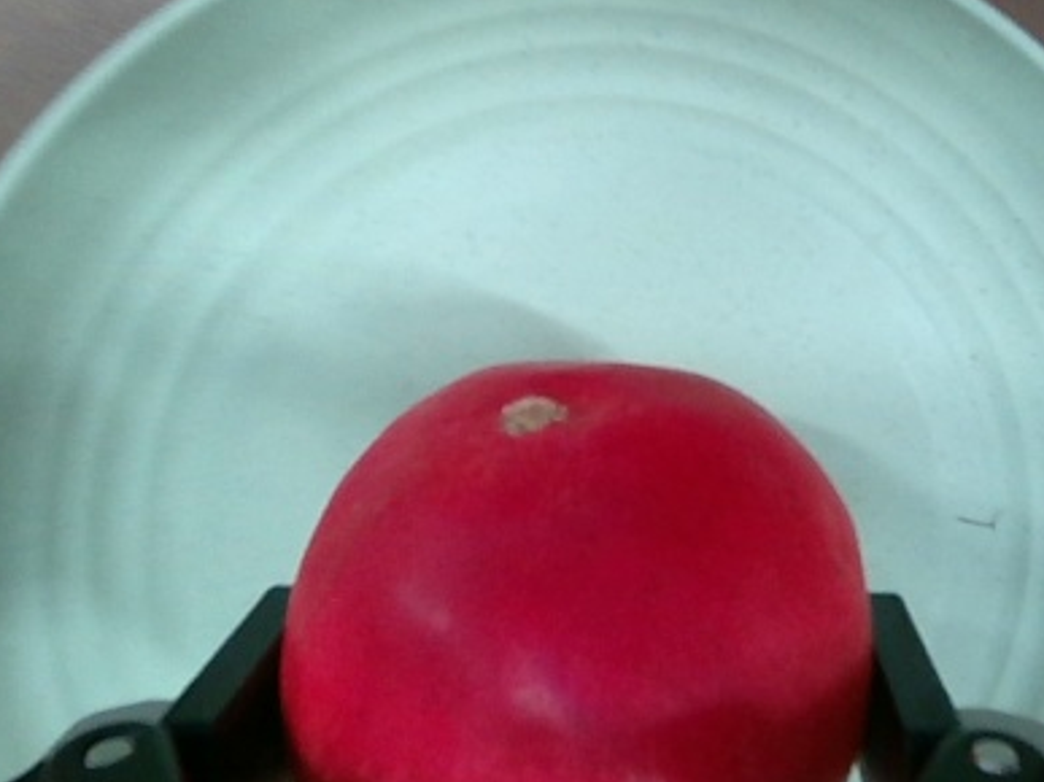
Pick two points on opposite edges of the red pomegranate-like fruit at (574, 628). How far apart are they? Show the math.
Physical span ≈ 7.1 cm
Opposite edges: (287, 628), (870, 628)
Span in the image = 870 − 287 = 583 px
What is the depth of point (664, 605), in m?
0.114
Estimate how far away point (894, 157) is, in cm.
18.9
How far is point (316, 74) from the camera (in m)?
0.177
